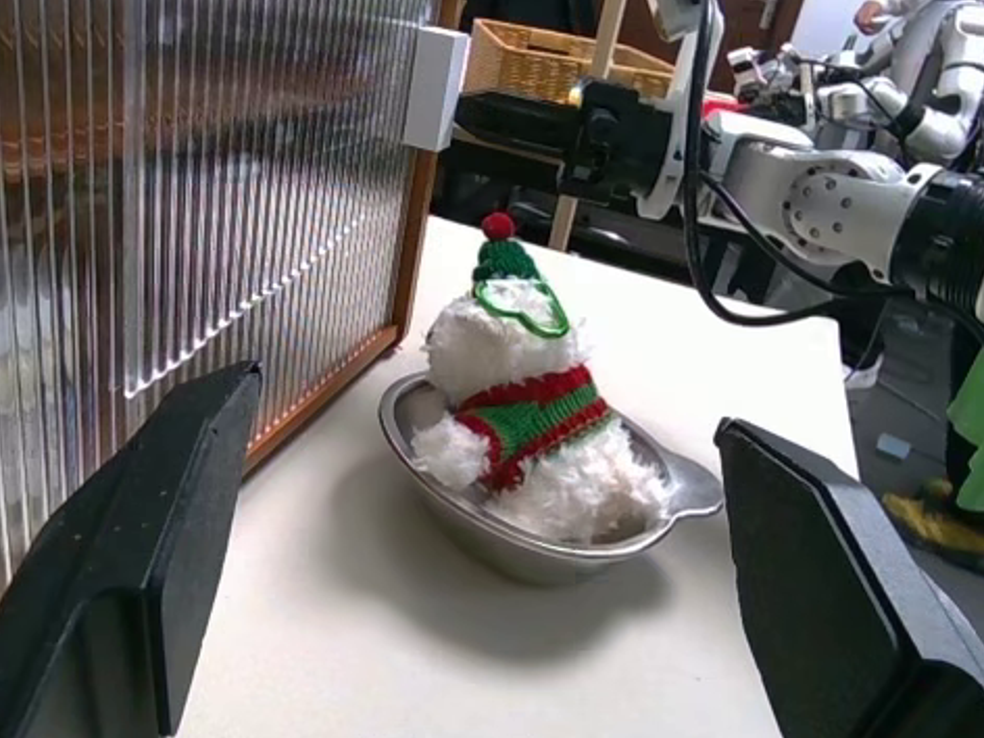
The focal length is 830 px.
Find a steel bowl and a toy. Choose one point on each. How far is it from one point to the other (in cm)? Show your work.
Steel bowl: pixel (536, 559), depth ≈ 31.6 cm
Toy: pixel (528, 434), depth ≈ 34.3 cm
Difference across the image ≈ 4.6 cm
Depth difference = 34.3 - 31.6 = 2.7 cm
Distance = sqrt(difference across the image^2 + depth difference^2) = sqrt(4.6^2 + 2.7^2) = 5.3 cm
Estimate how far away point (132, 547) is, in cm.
6.9
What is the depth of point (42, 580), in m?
0.07
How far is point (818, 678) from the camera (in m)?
0.08
